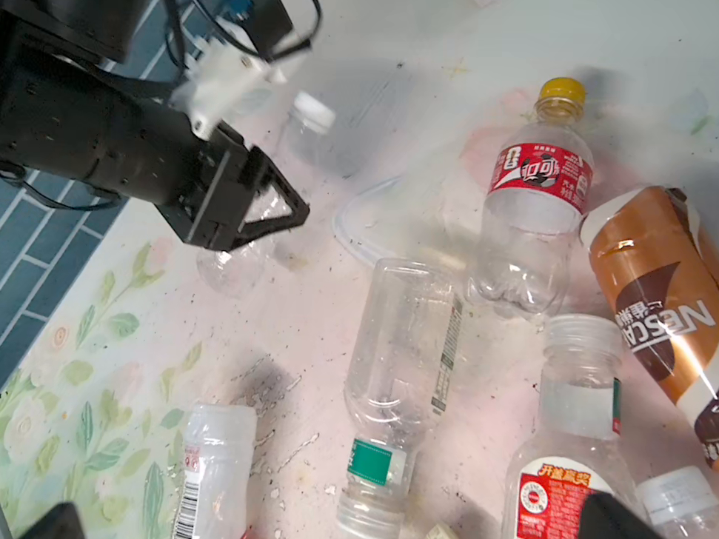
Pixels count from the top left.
Distance of the yellow cap near (566,89) from the lens?
Options: 35.0 centimetres | 17.6 centimetres
35.0 centimetres
Which direction, up or down in its own view, must the hand go to point right at the yellow cap near (566,89)?
Options: down | up
up
Can you tell how far the red label near (537,166) is from the camera?
Options: 19.4 centimetres | 31.8 centimetres
31.8 centimetres
